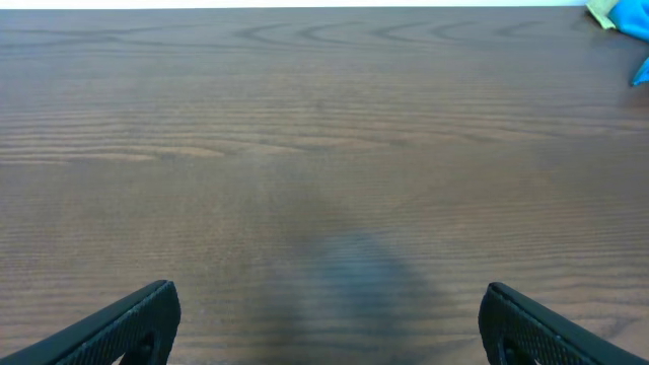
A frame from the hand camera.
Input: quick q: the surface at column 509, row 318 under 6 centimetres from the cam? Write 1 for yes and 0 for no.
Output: 0
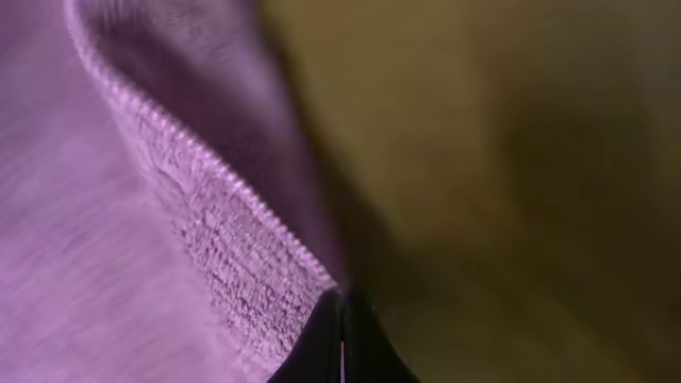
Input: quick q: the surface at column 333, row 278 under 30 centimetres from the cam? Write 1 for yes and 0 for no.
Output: 1
